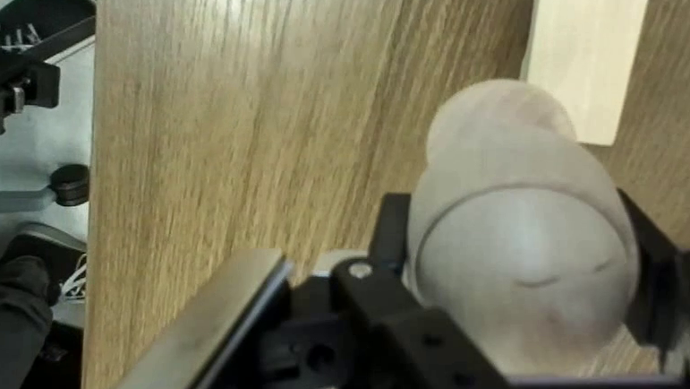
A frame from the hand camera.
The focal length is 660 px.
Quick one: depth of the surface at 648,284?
Maybe 13.1 centimetres.

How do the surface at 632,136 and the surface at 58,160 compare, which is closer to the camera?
The surface at 632,136 is nearer the lens.

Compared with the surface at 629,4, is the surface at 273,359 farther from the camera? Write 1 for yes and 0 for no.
0

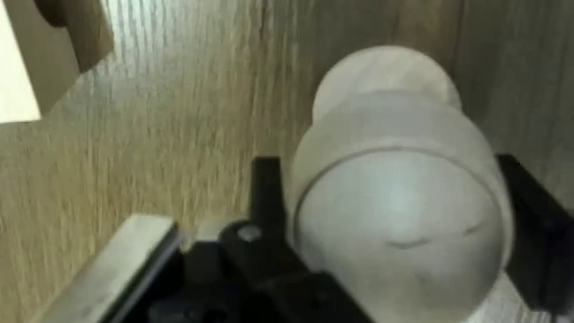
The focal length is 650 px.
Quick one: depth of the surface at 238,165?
Maybe 20.0 centimetres.

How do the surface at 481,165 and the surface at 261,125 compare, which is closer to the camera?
The surface at 481,165 is nearer the lens.

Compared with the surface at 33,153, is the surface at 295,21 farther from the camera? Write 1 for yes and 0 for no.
0

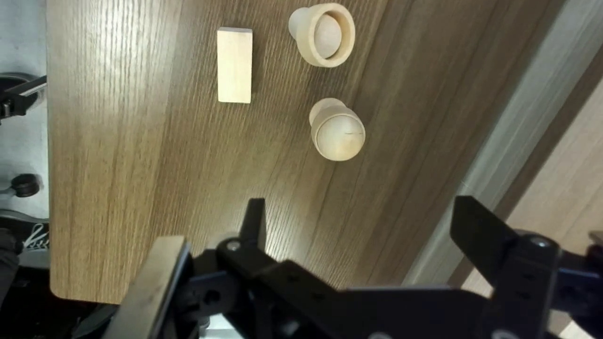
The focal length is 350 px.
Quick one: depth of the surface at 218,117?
Maybe 34.9 centimetres.

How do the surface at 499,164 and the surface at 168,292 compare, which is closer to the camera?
The surface at 168,292 is nearer the lens.

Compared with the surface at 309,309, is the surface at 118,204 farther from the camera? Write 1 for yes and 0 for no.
1

